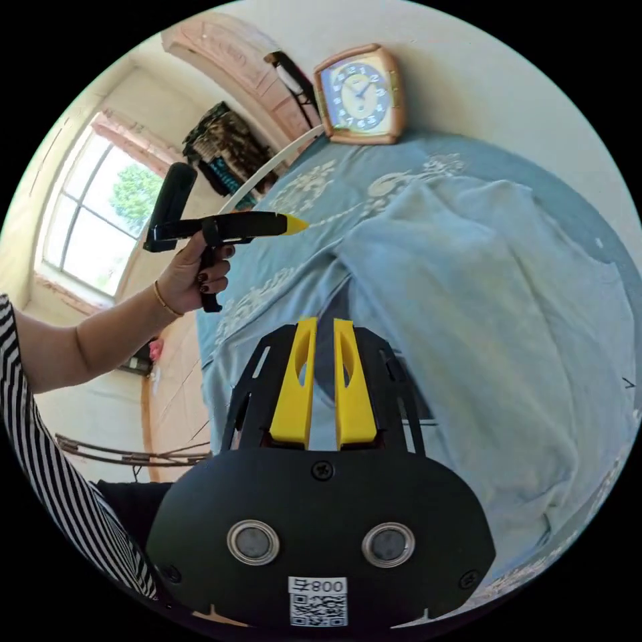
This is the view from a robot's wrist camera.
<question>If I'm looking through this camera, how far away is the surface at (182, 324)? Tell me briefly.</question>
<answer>234.0 cm.</answer>
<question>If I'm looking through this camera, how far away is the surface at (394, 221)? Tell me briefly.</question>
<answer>27.2 cm.</answer>
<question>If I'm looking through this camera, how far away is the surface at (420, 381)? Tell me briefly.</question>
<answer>19.2 cm.</answer>
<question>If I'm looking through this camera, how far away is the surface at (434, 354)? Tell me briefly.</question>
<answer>19.3 cm.</answer>
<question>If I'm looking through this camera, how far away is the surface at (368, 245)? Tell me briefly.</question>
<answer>27.9 cm.</answer>
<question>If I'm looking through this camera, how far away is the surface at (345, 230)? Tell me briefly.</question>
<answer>36.7 cm.</answer>
